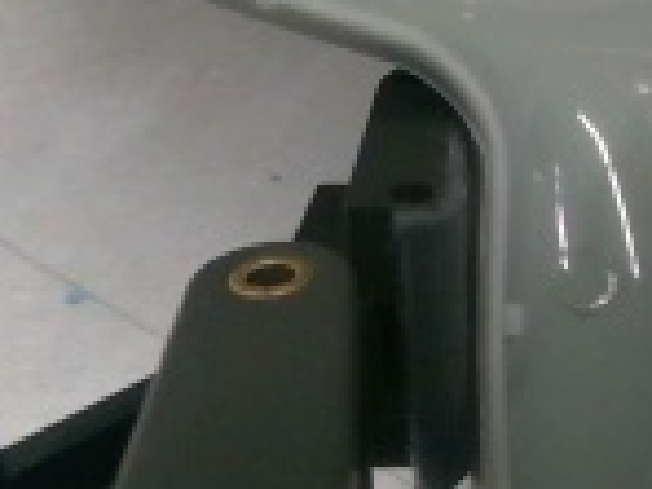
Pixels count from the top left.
The camera sees point 209,59 at a depth of 6 in.
Between point 477,226 and point 165,332, the one that comes first in depth is point 477,226.
The difference in camera distance, point 187,28 minus point 552,156, is 3 in.
